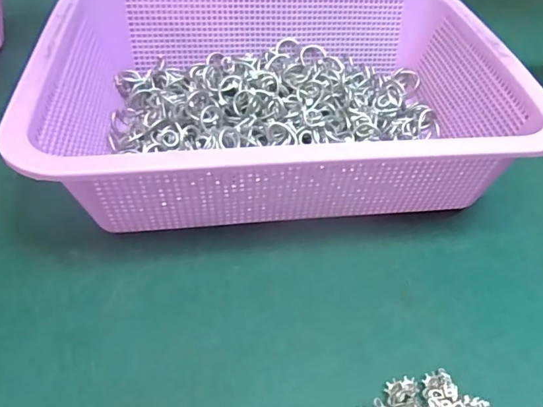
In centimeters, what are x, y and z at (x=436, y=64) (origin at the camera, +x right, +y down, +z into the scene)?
(13.3, -11.2, 38.2)

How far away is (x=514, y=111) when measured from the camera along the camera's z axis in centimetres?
29.6

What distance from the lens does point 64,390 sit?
0.786 ft

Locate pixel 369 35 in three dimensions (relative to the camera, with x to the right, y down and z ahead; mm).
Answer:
(84, -143, 409)

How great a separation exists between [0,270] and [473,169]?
0.930 ft

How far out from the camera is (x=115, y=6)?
14.71 inches

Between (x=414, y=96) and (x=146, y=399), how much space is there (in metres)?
0.31

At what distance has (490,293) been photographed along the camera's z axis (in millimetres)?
276

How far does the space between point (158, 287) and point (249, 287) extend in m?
0.05

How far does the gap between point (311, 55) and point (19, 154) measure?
25.0 cm

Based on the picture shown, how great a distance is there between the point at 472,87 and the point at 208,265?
0.729 ft

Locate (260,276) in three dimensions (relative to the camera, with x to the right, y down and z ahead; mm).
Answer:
(-6, 43, 286)

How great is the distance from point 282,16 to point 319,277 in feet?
0.76

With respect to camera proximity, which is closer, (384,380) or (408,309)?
(384,380)

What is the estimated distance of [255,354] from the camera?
25.3 centimetres

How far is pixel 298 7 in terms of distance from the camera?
402 mm

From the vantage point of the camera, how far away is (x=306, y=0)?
40.0cm

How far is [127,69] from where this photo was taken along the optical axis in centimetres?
39.4

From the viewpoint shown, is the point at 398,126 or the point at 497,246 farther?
the point at 398,126

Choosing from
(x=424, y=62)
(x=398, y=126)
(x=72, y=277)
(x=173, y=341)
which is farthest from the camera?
(x=424, y=62)

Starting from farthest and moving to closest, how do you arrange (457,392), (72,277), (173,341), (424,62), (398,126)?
1. (424,62)
2. (398,126)
3. (72,277)
4. (173,341)
5. (457,392)

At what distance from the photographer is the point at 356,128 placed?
0.34 m

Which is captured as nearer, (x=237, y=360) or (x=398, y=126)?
(x=237, y=360)
